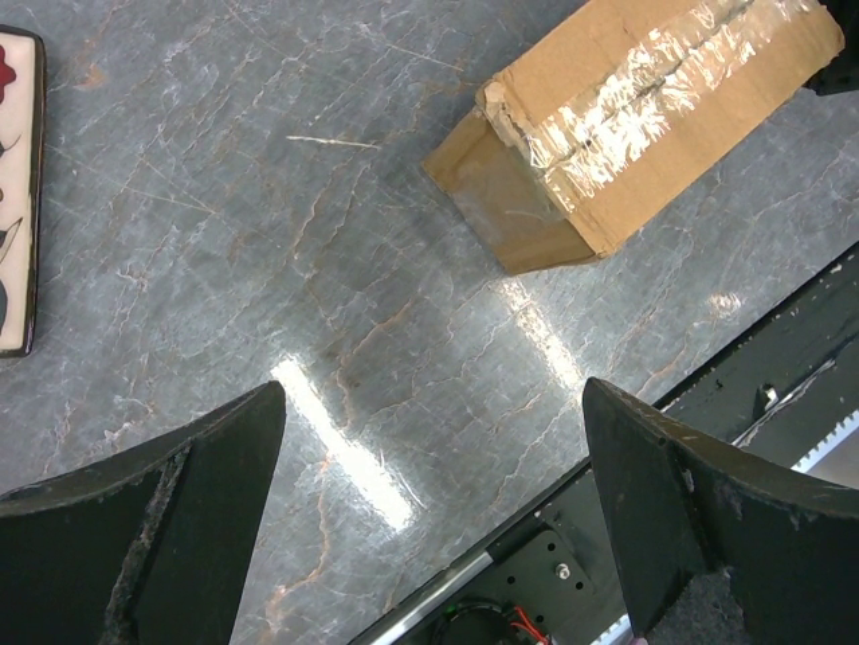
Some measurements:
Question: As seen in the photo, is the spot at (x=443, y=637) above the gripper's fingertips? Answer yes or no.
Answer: No.

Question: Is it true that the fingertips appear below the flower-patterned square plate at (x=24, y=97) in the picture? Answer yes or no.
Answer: Yes.

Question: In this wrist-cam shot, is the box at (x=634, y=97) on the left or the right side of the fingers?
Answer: The box? right.

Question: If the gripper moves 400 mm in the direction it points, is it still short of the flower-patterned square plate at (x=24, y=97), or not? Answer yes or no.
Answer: No.

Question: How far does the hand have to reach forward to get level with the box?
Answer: The box is 190 mm ahead.

